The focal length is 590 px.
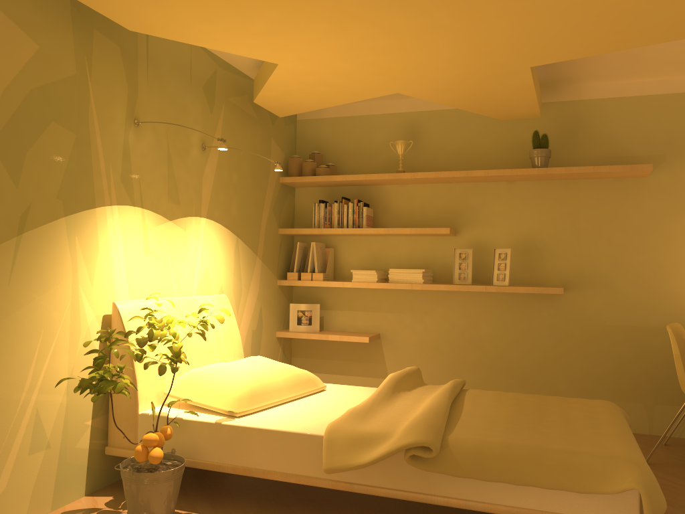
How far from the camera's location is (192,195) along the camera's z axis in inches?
138

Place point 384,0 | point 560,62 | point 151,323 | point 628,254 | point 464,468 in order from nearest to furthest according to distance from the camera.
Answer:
point 464,468 < point 384,0 < point 151,323 < point 560,62 < point 628,254

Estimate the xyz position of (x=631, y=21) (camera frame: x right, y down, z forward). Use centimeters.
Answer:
(124, -101, 254)

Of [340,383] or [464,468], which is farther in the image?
[340,383]

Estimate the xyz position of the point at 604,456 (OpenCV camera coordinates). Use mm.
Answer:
(926, 704, 2097)

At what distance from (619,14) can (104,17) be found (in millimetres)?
2308

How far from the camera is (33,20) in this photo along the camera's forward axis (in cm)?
243

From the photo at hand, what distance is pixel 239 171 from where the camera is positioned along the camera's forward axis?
403 centimetres

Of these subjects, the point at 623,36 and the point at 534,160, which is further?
the point at 534,160

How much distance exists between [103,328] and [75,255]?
387 mm

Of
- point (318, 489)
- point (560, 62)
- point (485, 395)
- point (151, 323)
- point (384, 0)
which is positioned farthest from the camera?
point (560, 62)

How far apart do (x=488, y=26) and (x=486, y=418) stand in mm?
1727

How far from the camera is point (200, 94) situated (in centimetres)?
357

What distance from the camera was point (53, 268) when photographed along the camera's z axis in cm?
254

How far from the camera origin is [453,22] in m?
2.59

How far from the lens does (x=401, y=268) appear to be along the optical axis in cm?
459

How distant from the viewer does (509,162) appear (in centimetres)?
434

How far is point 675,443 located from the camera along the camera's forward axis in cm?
379

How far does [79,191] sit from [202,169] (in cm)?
102

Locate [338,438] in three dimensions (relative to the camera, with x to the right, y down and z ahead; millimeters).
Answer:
(-17, 726, 2370)

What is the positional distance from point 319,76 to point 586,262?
2265 millimetres

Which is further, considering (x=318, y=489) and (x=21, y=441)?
(x=318, y=489)

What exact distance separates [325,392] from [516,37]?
2049 mm
